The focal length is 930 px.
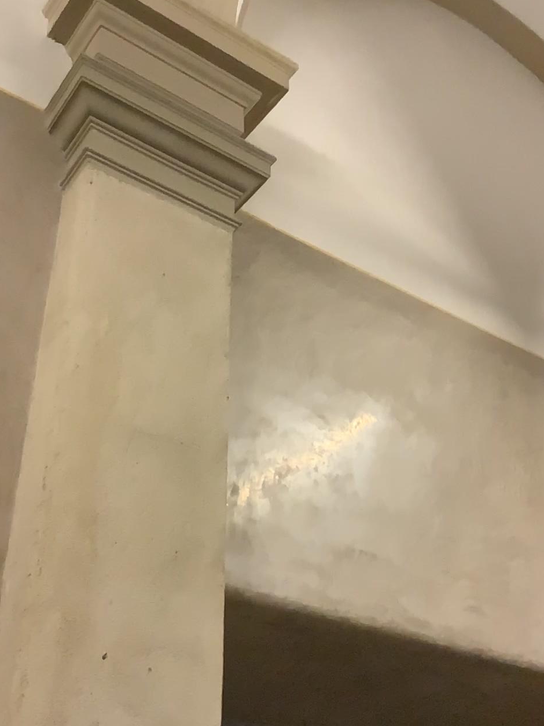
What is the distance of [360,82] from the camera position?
4.47 metres

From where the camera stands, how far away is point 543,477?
12.6 feet

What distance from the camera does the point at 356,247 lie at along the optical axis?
380 cm

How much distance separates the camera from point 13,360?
2558mm

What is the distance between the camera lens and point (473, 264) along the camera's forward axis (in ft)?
14.1

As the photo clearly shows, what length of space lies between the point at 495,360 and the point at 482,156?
133 cm

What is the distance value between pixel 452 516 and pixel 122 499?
1494 mm

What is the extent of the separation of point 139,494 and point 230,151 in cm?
134

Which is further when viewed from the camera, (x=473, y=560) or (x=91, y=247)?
(x=473, y=560)

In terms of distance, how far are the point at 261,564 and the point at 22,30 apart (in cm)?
198

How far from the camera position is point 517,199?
486cm

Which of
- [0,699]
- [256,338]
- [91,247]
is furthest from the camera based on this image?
[256,338]

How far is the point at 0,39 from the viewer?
310 centimetres

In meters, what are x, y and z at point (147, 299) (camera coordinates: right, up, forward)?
(-0.36, 0.19, 2.72)

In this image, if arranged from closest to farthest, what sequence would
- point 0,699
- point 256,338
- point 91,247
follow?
point 0,699 < point 91,247 < point 256,338

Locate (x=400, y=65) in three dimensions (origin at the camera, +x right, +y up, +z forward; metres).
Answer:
(0.66, 1.53, 4.81)

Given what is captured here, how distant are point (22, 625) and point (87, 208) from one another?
1241 millimetres

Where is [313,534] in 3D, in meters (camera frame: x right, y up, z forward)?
(0.13, -0.55, 2.94)

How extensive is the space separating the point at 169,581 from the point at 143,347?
68 cm

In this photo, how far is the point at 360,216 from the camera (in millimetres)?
3930

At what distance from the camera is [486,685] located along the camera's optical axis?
3287 millimetres

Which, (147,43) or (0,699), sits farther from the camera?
(147,43)
